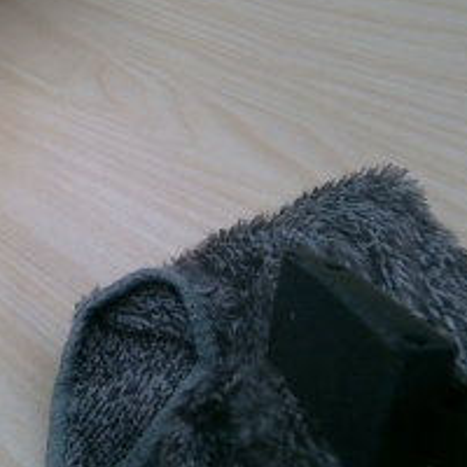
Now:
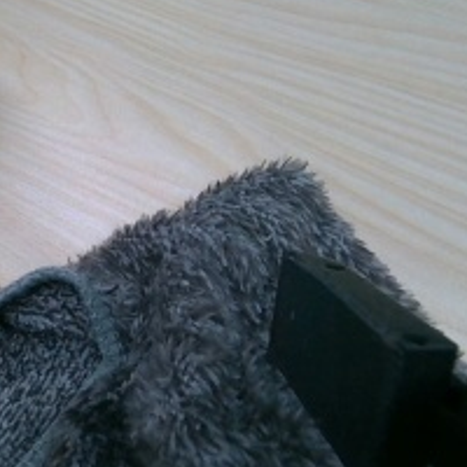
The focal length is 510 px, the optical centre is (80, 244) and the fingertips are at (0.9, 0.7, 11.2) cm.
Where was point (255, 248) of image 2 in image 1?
[358, 254]
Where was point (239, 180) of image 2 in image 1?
[337, 187]
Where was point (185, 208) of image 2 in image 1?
[282, 214]
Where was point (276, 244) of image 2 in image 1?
[379, 250]
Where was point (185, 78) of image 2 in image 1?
[265, 87]
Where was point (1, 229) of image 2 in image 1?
[86, 232]
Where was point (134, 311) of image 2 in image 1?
[232, 314]
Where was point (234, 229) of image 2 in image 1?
[335, 235]
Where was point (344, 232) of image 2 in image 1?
[446, 239]
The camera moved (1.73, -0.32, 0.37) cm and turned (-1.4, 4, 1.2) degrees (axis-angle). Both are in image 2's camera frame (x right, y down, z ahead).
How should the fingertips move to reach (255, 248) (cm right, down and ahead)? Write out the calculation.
In image 1: (358, 254)
Lens distortion: small
Without the rotation = (358, 254) rotated by (1.4, -4, -1.2) degrees = (313, 236)
Shift in x = 313 - 255 = 58 px
Pixels from centre = 313 - 80 = 233 px
Depth = (focal length * move right - pixels from centre * move ahead) / shift = (510 * 1.73 - 233 * 0.37) / 58 = (882.3 - 86.21) / 58 = 796.09 / 58 = 13.7 cm
Right of the camera = (x - centre x) * depth / focal length = (255 - 80) * 13.7 / 510 = 4.7 cm
Down from the camera = (y - centre y) * depth / focal length = (248 - 244) * 13.7 / 510 = 0.1 cm
From the fingertips = (right, down, depth) - fingertips = (4.7, 0.1, 13.7) - (0.9, 0.7, 11.2) = (3.8, -0.6, 2.5) cm
Between the fingers? no
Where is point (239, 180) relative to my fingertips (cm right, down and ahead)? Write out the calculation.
In image 1: (337, 187)
Lens distortion: small
Without the rotation = (337, 187) rotated by (1.4, -4, -1.2) degrees = (293, 171)
Shift in x = 293 - 239 = 54 px
Pixels from centre = 293 - 80 = 213 px
Depth = (focal length * move right - pixels from centre * move ahead) / shift = (510 * 1.73 - 213 * 0.37) / 54 = (882.3 - 78.81) / 54 = 803.49 / 54 = 14.9 cm
Right of the camera = (x - centre x) * depth / focal length = (239 - 80) * 14.9 / 510 = 4.6 cm
Down from the camera = (y - centre y) * depth / focal length = (180 - 244) * 14.9 / 510 = -1.9 cm
From the fingertips = (right, down, depth) - fingertips = (4.6, -1.9, 14.9) - (0.9, 0.7, 11.2) = (3.7, -2.6, 3.7) cm
Between the fingers? no
